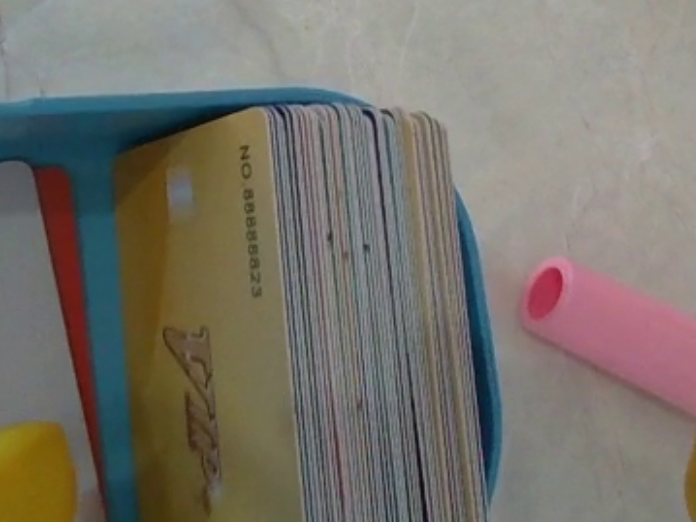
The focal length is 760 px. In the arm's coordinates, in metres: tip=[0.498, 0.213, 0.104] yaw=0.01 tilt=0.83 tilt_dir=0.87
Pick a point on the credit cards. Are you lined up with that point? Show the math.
Credit cards: pixel (309, 367)
Where the gripper would land, going straight down: (252, 422)
Error right in the image ≈ 0.006 m
Error up in the image ≈ 0.009 m
Image right, in the arm's axes = (cos(yaw), sin(yaw)) = (cos(0.01), sin(0.01)) = (1.000, 0.010)
Image up, in the arm's axes = (-sin(yaw), cos(yaw)) = (-0.010, 1.000)
Move = error right · image right + error up · image up = 0.006 · (1.000, 0.010) + 0.009 · (-0.010, 1.000) = (0.006, 0.009) m
Goal = tip + move = (0.498, 0.213) + (0.006, 0.009) = (0.504, 0.222) m
Distance to move = √(0.006² + 0.009²) = 0.011 m
Lined up (within 0.02 m)? 0.011 < 0.02, so yes
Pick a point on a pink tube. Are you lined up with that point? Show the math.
Pink tube: pixel (667, 361)
Where the gripper would land, going straight down: (252, 422)
Error right in the image ≈ 0.141 m
Error up in the image ≈ -0.002 m
Image right, in the arm's axes = (cos(yaw), sin(yaw)) = (cos(0.01), sin(0.01)) = (1.000, 0.010)
Image up, in the arm's axes = (-sin(yaw), cos(yaw)) = (-0.010, 1.000)
Move = error right · image right + error up · image up = 0.141 · (1.000, 0.010) + (-0.002) · (-0.010, 1.000) = (0.141, -0.001) m
Goal = tip + move = (0.498, 0.213) + (0.141, -0.001) = (0.639, 0.212) m
Distance to move = √(0.141² + (-0.001)²) = 0.141 m
Lined up (within 0.02 m)? 0.141 ≥ 0.02, so no
